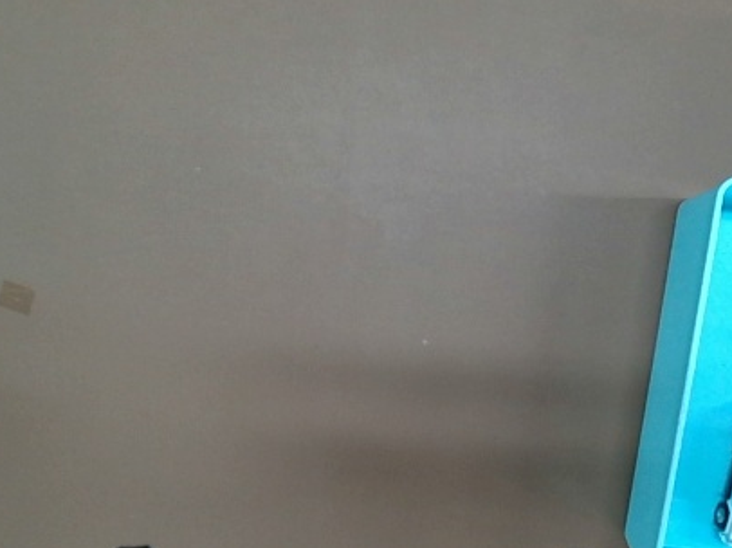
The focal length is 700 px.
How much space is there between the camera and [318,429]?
0.600 meters

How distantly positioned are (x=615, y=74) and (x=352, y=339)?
1.005 feet

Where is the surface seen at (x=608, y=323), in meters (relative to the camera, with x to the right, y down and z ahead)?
(0.204, 0.042, 0.573)

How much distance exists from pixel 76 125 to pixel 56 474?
0.997 ft

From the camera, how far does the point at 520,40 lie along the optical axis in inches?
22.35

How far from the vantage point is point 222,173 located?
23.44 inches

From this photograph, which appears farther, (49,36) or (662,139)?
(49,36)

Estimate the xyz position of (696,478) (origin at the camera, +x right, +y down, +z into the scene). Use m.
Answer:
(0.285, 0.176, 0.573)

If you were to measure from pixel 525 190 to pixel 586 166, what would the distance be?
5.3cm

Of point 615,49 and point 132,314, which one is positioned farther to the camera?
point 132,314

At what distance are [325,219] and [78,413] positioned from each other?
0.906 feet

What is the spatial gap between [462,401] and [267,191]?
0.789ft

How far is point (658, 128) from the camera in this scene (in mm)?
561

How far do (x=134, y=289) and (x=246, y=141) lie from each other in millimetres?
158

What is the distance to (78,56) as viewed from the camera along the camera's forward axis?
1.972 ft

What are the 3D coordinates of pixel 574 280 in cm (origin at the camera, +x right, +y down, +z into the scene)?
(17.4, 0.6, 57.4)

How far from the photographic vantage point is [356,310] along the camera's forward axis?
0.591 m

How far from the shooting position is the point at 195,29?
0.591 meters

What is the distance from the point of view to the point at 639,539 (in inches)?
21.04

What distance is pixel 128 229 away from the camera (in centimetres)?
60.5
